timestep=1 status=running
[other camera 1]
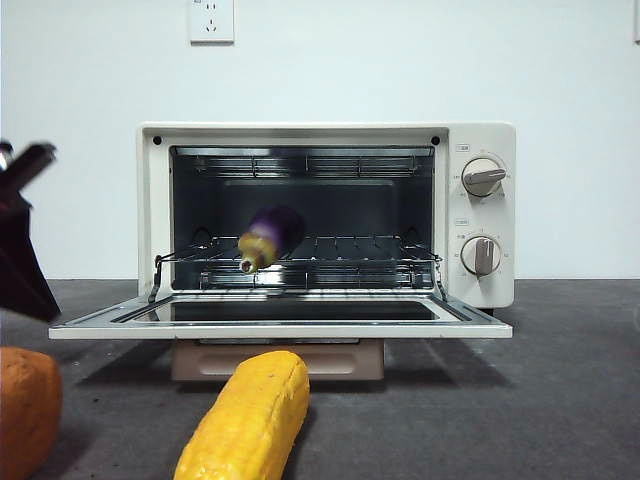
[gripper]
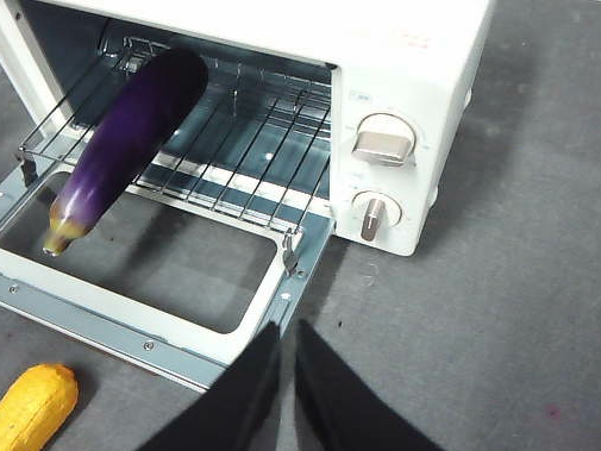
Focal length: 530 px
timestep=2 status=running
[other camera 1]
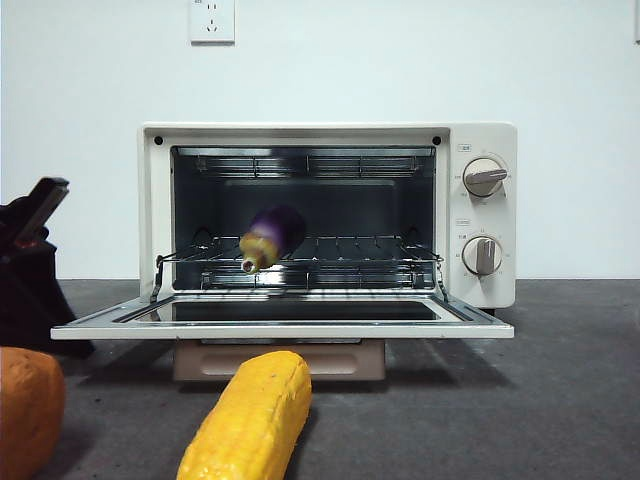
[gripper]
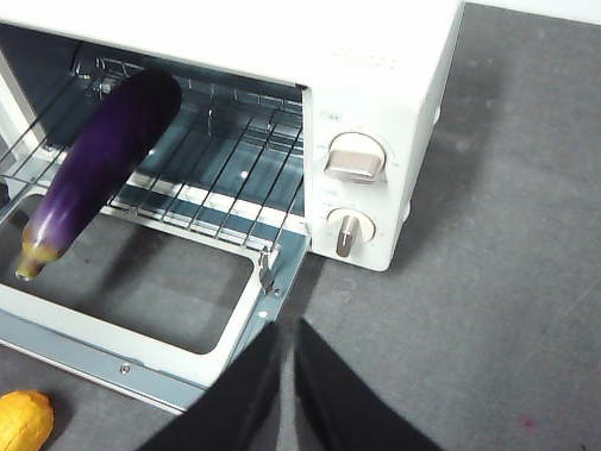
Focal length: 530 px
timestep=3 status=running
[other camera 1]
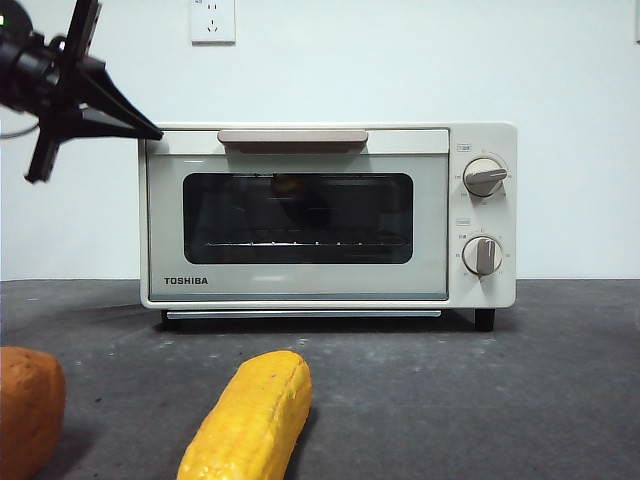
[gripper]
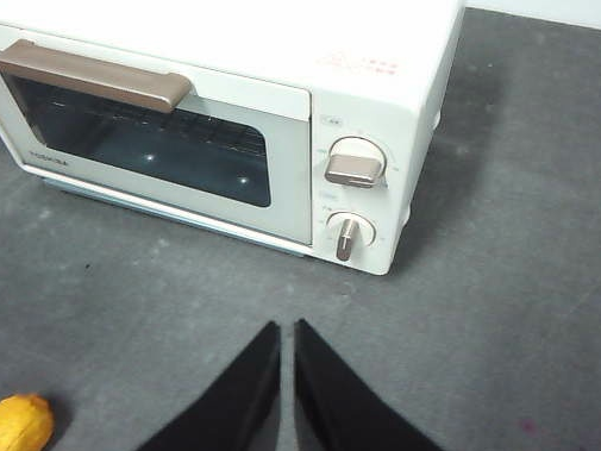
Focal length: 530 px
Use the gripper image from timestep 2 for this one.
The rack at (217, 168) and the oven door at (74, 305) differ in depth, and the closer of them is the oven door.
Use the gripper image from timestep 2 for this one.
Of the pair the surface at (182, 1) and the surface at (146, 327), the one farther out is the surface at (146, 327).
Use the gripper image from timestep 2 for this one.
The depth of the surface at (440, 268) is 47.0 centimetres.
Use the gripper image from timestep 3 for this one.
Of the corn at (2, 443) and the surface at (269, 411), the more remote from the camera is the corn at (2, 443).
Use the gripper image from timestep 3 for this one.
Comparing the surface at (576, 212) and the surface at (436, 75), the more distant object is the surface at (576, 212).
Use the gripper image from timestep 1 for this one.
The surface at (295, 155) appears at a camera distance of 51.6 centimetres.
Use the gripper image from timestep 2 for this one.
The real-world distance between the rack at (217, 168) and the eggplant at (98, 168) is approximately 13.1 centimetres.
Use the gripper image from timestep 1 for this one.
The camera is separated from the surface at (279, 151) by 52.0 centimetres.
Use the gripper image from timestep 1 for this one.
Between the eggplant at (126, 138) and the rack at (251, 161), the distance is 12.6 centimetres.
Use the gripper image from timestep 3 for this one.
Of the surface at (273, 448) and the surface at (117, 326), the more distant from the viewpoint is the surface at (117, 326).
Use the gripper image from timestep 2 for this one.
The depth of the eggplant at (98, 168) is 41.6 centimetres.
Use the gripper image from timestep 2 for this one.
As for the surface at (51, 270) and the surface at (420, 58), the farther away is the surface at (51, 270).
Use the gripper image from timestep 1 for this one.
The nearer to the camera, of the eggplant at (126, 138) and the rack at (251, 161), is the eggplant.
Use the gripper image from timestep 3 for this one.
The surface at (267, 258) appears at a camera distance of 48.1 centimetres.
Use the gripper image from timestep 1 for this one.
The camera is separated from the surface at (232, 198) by 45.5 centimetres.
